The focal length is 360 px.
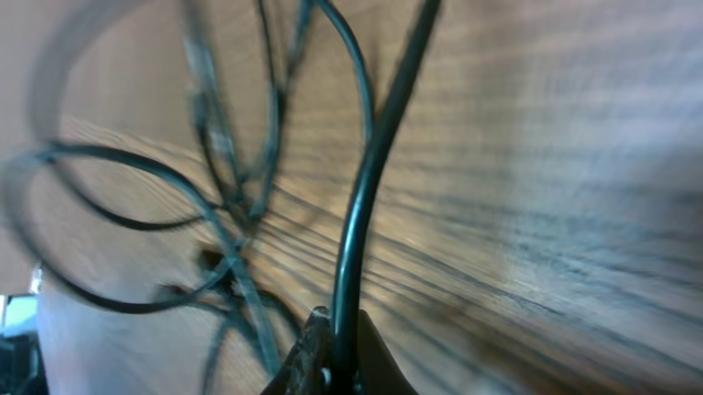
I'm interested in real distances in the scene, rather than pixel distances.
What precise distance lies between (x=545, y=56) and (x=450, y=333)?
0.081 meters

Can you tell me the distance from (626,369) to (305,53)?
157 mm

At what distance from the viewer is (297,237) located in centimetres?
15.7

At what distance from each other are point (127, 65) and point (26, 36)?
1.622 ft

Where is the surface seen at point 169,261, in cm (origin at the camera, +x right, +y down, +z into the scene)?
(-12.8, 4.7, 25.4)

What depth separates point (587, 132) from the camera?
0.085 m

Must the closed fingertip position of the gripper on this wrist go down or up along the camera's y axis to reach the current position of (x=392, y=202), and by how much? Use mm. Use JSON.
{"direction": "up", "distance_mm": 32}

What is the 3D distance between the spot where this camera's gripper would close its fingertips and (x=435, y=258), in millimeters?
35

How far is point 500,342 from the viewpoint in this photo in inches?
3.73

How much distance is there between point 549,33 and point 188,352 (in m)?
0.247

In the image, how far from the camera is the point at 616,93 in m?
0.081

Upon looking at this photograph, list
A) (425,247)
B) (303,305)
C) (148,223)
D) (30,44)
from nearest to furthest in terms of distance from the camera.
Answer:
(425,247), (303,305), (148,223), (30,44)

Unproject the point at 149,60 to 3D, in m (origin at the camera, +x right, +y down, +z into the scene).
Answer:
(-0.181, -0.123, 0.323)

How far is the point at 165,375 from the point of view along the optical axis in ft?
0.803

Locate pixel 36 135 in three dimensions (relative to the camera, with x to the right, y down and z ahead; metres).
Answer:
(-0.617, -0.119, 0.698)

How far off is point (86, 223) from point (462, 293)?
0.512 m

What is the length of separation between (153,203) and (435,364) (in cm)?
26.1

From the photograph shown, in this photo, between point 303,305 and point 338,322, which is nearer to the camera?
point 338,322

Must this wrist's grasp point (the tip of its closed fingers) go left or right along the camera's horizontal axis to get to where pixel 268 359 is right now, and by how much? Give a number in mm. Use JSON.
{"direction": "left", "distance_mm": 37}

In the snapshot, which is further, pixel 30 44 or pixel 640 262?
pixel 30 44

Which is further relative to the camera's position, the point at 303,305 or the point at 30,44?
the point at 30,44

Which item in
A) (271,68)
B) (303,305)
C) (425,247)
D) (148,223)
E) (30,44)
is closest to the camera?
(425,247)

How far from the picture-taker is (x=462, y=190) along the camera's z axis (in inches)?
4.16

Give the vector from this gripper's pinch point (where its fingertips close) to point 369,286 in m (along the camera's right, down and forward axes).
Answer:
(0.008, -0.002, 0.032)

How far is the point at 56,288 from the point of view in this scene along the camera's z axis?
22.61 inches

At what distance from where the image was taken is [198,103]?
242mm

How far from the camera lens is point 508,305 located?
94 millimetres
